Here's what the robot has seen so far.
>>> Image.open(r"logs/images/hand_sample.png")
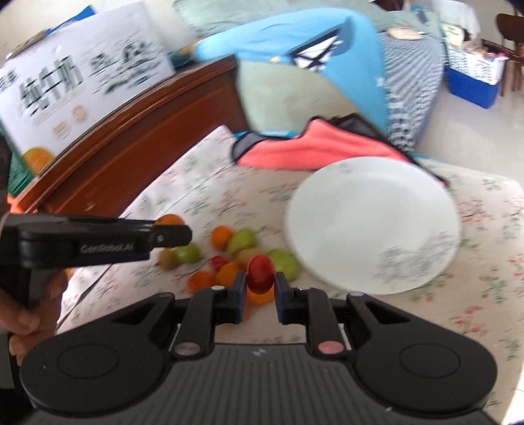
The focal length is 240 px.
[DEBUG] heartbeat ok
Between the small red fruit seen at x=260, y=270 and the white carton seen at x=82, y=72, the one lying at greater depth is the white carton.
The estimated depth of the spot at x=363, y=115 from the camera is 13.8in.
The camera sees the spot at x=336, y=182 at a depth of 12.0in.
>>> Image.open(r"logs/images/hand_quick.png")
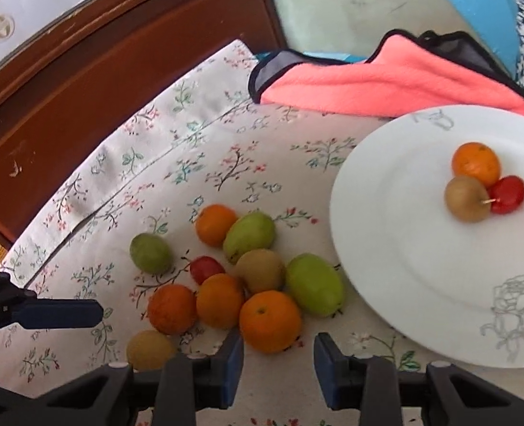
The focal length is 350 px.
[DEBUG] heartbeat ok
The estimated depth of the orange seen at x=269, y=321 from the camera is 6.7in.
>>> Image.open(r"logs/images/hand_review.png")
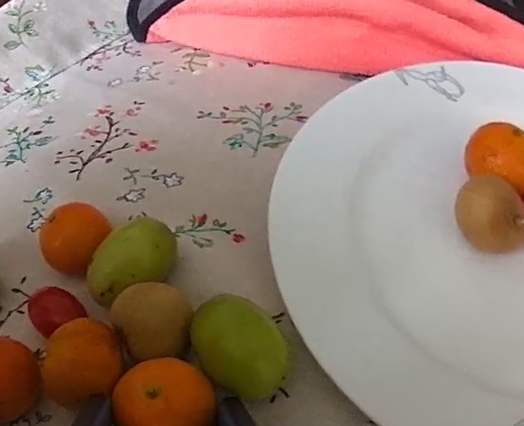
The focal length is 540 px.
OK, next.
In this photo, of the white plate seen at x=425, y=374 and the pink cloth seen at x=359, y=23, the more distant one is the pink cloth.
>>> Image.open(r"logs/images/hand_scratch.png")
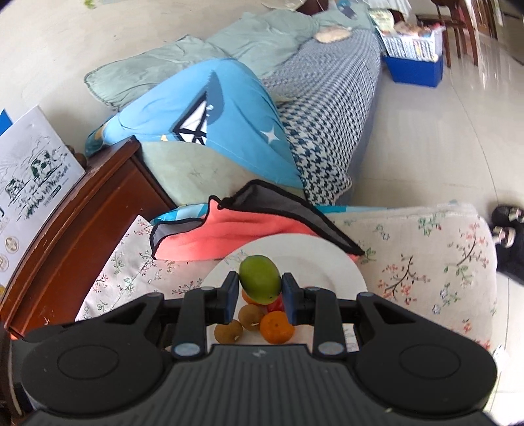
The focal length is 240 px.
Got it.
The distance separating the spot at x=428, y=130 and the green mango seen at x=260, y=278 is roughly 42.8in.
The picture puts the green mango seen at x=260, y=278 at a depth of 5.4in.
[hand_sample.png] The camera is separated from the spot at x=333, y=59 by 12.2in.
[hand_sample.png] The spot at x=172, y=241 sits 5.9in from the camera.
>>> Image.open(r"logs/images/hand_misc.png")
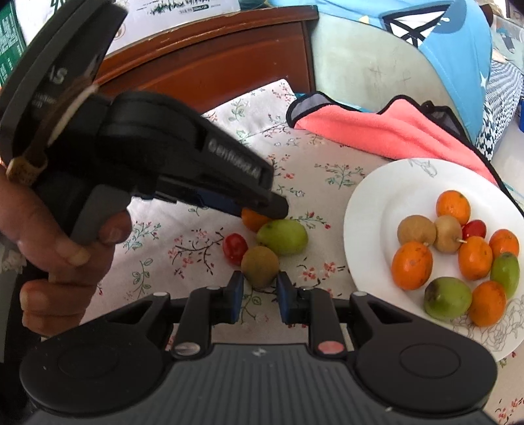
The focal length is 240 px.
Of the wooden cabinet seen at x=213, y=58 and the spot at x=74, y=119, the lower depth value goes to the spot at x=74, y=119.
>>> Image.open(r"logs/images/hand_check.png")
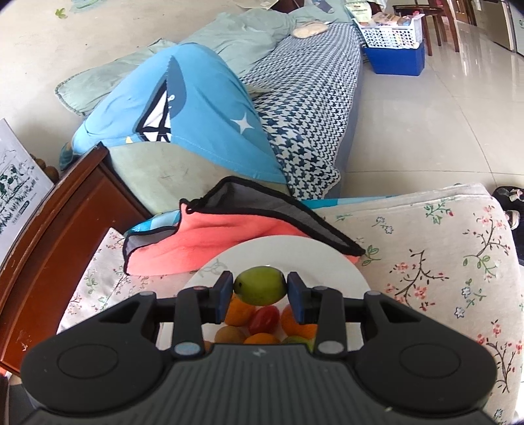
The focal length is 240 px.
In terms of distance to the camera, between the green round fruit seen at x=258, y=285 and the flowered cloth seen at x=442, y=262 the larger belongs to the flowered cloth.
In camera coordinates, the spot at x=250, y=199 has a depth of 11.6in.
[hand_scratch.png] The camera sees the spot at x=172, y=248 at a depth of 14.3in.
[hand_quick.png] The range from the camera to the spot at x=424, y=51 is 10.4in.
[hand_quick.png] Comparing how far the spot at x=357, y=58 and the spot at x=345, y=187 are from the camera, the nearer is the spot at x=345, y=187.
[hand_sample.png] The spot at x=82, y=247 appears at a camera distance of 3.9in.
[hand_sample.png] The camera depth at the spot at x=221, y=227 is 11.3in.
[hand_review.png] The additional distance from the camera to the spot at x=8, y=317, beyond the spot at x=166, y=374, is 2.4in.
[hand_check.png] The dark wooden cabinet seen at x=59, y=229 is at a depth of 12.5in.
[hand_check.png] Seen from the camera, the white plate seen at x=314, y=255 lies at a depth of 8.3in.
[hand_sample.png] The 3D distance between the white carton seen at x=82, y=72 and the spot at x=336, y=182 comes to 17.3in.
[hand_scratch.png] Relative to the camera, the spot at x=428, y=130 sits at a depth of 32.1in.
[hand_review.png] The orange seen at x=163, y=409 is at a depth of 5.2in.
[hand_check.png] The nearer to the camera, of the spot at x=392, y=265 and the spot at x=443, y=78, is the spot at x=392, y=265.
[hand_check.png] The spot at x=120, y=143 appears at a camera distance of 13.4in.
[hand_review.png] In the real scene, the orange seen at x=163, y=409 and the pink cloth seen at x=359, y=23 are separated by 9.1in, point to point.
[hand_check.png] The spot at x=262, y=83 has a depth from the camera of 22.8in.
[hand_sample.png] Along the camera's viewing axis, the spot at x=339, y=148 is 13.2in out.
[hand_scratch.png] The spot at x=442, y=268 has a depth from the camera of 7.7in.
